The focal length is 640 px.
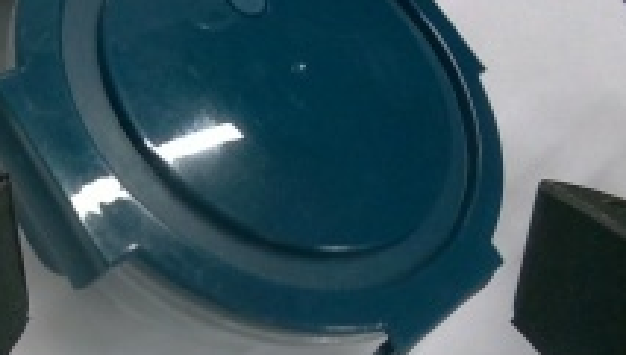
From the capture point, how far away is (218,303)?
0.437 ft

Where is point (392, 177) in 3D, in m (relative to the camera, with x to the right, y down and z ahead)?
(0.021, 0.000, 0.176)

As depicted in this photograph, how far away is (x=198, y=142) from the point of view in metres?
0.147

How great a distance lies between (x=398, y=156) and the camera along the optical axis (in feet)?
0.591

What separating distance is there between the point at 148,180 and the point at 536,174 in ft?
0.793

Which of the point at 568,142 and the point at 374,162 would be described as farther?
the point at 568,142

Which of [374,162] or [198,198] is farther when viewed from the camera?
[374,162]

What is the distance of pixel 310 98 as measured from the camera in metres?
0.173

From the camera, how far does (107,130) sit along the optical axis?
139 mm

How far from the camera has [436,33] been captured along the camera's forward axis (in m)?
0.216

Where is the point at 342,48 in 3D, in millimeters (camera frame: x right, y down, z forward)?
(8, -37, 189)

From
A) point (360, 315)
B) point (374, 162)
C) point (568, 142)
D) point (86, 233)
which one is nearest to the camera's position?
point (86, 233)

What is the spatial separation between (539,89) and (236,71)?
25.0cm

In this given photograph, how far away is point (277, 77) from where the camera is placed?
0.170 meters

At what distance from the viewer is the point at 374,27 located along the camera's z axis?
202 mm

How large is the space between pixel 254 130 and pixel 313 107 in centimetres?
2.1

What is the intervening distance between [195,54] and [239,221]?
0.151 ft

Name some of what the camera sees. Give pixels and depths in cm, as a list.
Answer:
- container (268, 98): 16.5 cm
